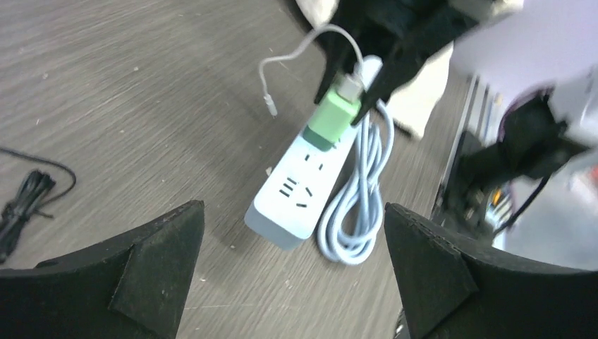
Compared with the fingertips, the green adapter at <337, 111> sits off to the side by 1.2 inches right.
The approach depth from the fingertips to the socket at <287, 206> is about 1.1 inches.
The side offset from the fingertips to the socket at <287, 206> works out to 0.2 inches left.
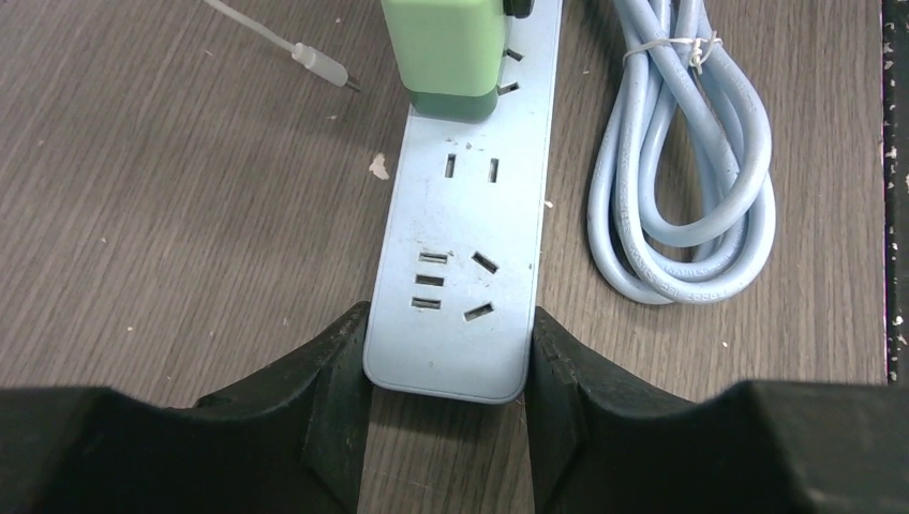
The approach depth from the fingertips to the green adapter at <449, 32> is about 1.0 inches.
